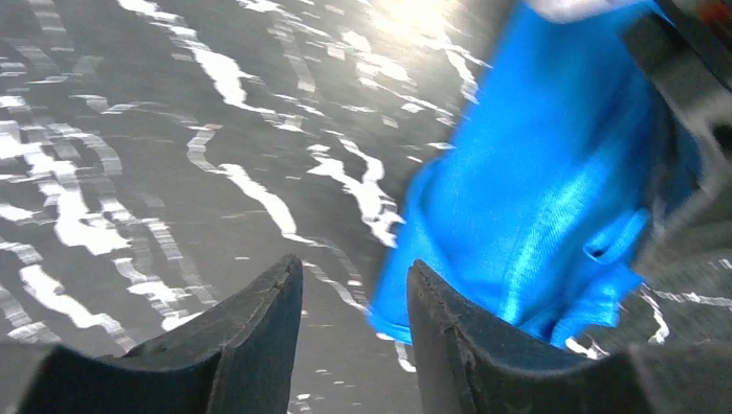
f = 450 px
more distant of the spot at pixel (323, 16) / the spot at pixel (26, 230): the spot at pixel (26, 230)
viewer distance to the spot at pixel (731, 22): 4 inches
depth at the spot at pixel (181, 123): 9 inches
